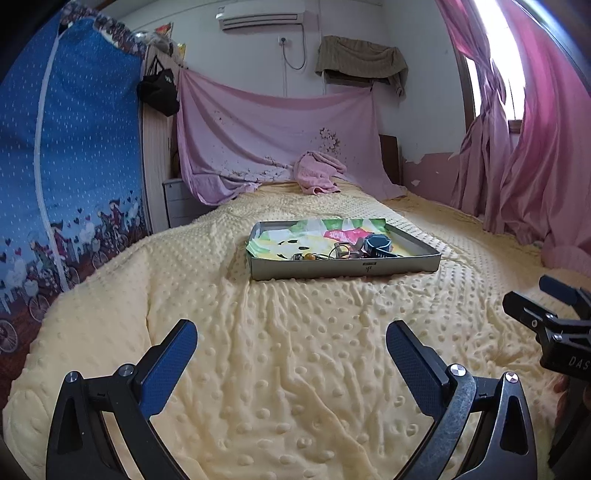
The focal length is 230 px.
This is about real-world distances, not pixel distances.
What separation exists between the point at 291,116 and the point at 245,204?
1.12 meters

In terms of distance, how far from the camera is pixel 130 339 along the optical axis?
0.496 ft

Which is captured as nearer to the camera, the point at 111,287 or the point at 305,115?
the point at 111,287

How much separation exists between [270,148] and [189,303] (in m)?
1.57

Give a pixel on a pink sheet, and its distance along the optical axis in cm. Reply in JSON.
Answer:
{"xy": [273, 140], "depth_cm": 159.4}

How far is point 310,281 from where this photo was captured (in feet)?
1.08

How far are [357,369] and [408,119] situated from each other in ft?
6.79

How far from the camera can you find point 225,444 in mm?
123

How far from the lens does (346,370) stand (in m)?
0.19

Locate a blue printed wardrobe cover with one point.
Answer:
[70, 166]

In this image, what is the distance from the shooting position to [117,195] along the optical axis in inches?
31.41

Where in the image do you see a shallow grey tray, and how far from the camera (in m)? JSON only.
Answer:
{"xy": [343, 268], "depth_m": 0.337}

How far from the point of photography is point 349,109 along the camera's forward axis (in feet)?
5.28

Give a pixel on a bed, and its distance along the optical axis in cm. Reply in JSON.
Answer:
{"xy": [296, 369], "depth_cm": 19.4}

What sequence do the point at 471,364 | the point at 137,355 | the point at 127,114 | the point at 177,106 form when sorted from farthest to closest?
the point at 177,106, the point at 127,114, the point at 471,364, the point at 137,355

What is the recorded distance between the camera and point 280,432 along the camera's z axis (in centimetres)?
13.7

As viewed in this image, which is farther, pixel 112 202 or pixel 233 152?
pixel 233 152

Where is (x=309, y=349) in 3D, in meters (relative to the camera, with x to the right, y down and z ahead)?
(0.018, 0.094, 0.219)

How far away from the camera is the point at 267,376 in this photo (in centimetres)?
18.6

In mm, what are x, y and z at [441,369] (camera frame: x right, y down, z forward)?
(55, 41, 62)

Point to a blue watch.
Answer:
(376, 245)

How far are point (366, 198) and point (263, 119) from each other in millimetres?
1102
